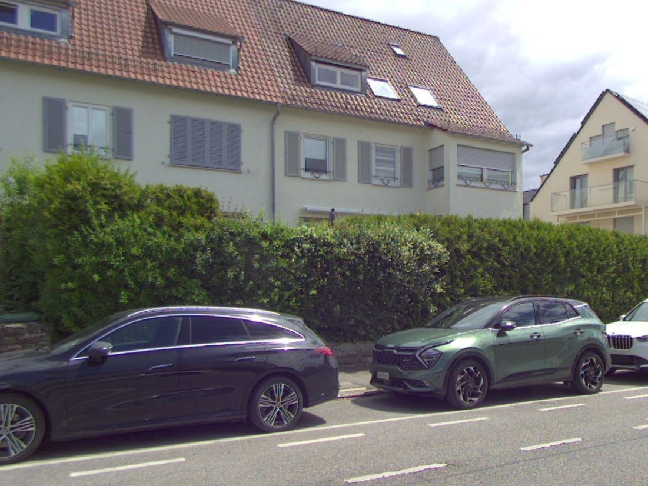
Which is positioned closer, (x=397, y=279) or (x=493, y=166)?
(x=397, y=279)

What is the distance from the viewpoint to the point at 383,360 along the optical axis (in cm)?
854

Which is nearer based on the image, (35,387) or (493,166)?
(35,387)

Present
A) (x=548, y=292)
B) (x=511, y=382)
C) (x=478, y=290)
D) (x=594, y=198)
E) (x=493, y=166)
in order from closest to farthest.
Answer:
(x=511, y=382) → (x=478, y=290) → (x=548, y=292) → (x=493, y=166) → (x=594, y=198)

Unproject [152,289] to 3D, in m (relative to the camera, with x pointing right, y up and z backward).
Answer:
(-2.90, -0.76, -10.10)

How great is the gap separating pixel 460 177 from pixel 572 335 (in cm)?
1316

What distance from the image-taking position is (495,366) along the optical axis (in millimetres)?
8605

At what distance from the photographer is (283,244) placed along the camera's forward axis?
11.2 m

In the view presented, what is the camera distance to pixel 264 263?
1081 cm

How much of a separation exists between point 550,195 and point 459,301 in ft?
83.5

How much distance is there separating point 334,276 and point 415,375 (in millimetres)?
3646

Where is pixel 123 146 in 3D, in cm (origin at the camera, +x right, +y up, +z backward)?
(-599, 274, -1827)

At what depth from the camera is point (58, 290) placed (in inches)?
387

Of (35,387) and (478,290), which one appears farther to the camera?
(478,290)

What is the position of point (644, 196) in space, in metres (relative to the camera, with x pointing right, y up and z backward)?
(17.40, 2.43, -30.38)

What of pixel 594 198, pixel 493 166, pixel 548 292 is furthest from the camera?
pixel 594 198

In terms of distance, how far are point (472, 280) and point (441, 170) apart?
9.19 metres

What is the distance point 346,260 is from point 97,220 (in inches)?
178

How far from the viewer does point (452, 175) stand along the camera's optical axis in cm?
2157

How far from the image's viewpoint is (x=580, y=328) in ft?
31.0

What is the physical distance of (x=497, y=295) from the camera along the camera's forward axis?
13.7 metres

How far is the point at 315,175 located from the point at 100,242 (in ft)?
38.8

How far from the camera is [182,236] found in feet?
33.8
